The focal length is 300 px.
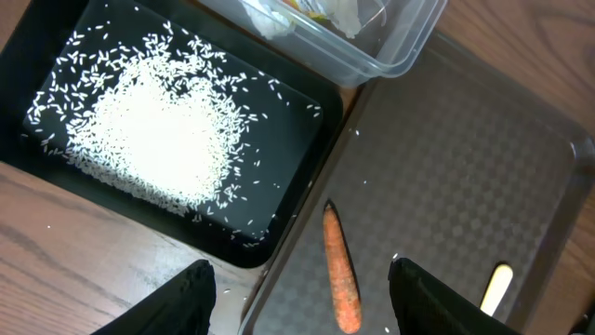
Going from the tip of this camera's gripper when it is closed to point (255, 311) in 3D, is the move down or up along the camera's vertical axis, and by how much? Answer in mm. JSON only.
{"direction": "down", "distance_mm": 114}

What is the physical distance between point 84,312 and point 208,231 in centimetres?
14.2

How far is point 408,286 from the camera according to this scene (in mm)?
81

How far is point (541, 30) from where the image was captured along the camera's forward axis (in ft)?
1.191

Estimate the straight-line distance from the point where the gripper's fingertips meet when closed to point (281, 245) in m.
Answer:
0.218

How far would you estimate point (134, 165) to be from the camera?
292 millimetres

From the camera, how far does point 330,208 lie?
321mm

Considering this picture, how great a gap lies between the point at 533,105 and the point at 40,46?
0.517 meters

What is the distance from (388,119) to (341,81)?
6.8cm

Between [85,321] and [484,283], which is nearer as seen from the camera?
[85,321]

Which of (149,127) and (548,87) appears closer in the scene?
(149,127)

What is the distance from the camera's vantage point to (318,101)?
316mm

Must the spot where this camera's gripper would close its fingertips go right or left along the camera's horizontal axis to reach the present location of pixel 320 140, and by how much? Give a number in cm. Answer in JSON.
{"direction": "right", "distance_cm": 2.2}

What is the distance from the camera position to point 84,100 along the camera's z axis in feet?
0.931

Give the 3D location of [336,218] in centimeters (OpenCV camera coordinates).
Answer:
(3.8, 5.3, 31.8)

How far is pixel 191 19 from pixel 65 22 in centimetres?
11.0

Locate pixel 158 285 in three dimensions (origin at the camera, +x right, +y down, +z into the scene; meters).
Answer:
(-0.142, 0.118, 0.302)

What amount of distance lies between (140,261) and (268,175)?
0.153 meters

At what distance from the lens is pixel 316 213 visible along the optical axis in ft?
1.052

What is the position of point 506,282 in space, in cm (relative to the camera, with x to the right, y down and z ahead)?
(24.3, 13.4, 35.1)

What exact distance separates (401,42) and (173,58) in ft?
0.709

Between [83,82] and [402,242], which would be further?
[402,242]

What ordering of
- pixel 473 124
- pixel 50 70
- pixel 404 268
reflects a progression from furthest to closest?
pixel 473 124
pixel 50 70
pixel 404 268

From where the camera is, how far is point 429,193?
34.1 cm

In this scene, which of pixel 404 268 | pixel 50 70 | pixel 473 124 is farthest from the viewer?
pixel 473 124

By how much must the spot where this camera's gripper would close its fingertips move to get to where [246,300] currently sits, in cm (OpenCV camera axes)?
(-5.4, 10.4, 21.9)

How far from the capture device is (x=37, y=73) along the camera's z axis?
0.891ft
